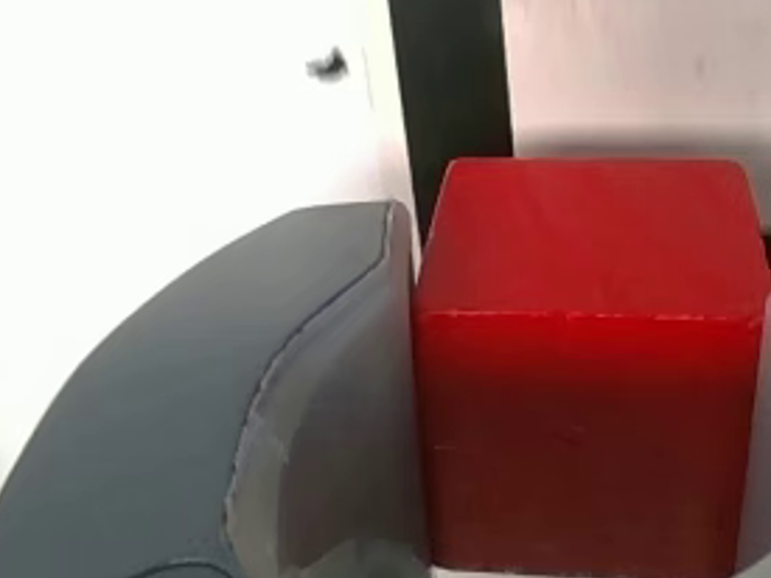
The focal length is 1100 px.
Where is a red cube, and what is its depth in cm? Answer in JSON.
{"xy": [592, 363], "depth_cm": 11.7}
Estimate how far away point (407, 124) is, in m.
0.186
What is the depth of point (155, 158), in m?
0.196
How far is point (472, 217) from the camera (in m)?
0.136
